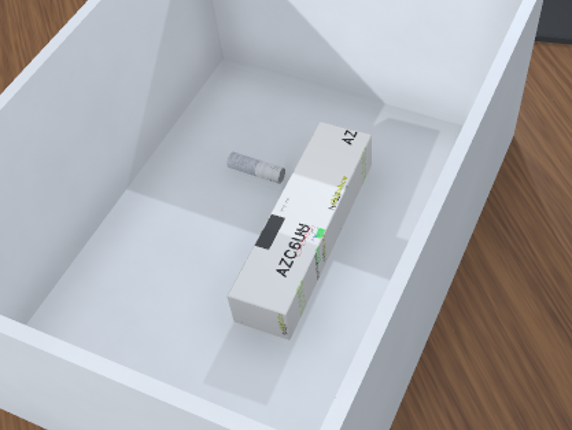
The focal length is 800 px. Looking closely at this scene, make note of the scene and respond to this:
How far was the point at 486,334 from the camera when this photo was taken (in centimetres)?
59.0

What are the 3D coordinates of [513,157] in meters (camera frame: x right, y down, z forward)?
(0.200, -0.051, 0.694)

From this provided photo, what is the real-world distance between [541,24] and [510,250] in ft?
0.885

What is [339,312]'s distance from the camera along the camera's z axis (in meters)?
0.610

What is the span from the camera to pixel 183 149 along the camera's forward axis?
0.727 metres

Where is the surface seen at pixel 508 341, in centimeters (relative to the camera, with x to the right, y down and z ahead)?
(16.6, 9.4, 58.5)

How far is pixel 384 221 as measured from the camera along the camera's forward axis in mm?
659

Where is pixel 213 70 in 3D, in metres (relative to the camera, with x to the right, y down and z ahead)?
(-0.070, -0.139, 0.785)

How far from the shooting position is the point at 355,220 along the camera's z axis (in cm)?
66.2

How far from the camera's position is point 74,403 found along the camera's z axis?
0.478m

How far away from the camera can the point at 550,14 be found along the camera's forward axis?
78.9 centimetres

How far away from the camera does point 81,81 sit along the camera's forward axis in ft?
1.974

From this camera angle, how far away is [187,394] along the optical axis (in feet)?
1.299
